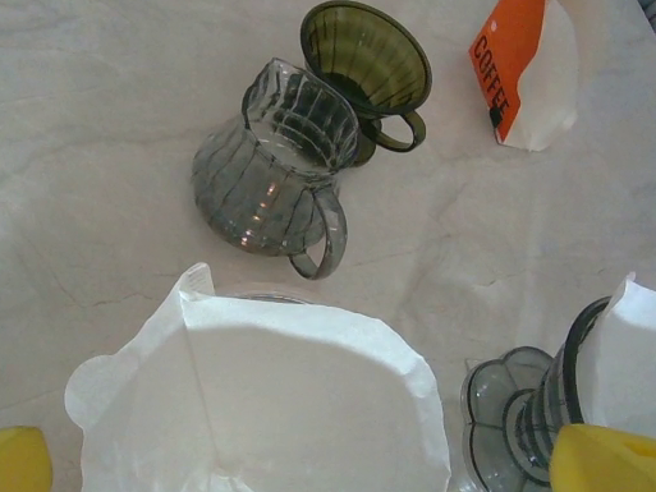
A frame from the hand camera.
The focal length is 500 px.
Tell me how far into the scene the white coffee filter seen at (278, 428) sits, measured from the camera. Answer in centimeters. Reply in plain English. The estimated depth of the white coffee filter seen at (278, 428) from the camera is 18.8 cm.
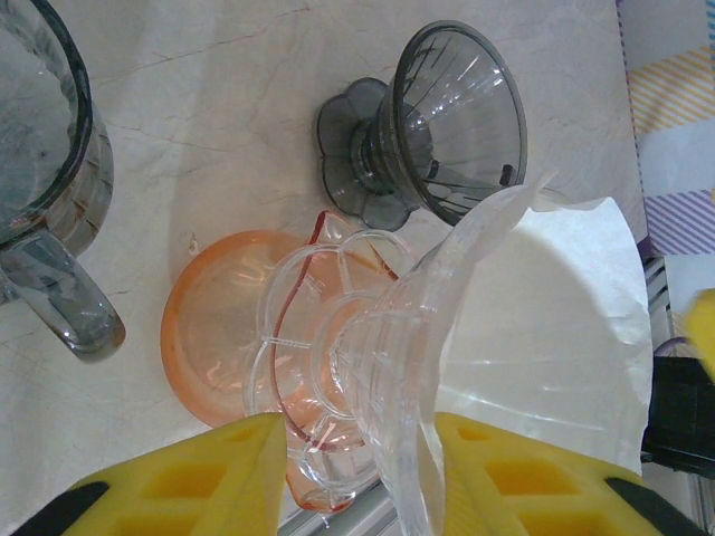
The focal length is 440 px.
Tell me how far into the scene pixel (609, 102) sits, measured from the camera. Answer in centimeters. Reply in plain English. The estimated depth of pixel (609, 102) from the camera is 52.1 cm.
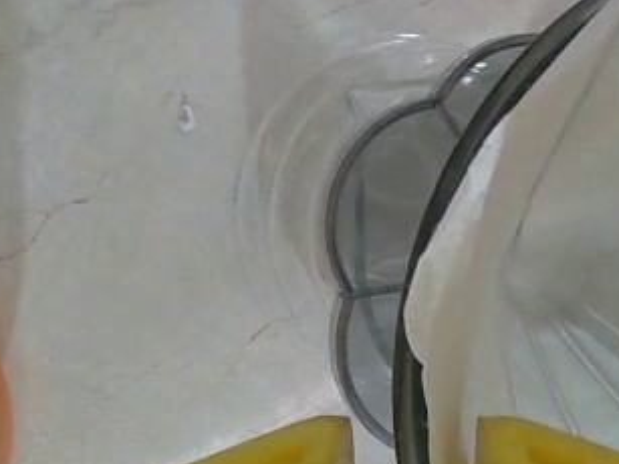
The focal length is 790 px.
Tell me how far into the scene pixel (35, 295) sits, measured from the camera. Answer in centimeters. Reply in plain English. The estimated depth of pixel (35, 295) from the camera is 24.3 cm.
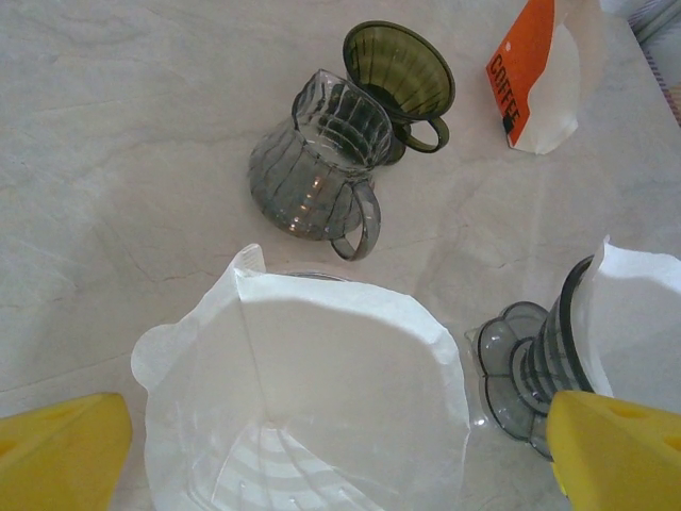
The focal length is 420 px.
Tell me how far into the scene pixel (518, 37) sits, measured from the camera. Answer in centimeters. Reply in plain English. The estimated depth of pixel (518, 37) from the camera is 46.5 cm.
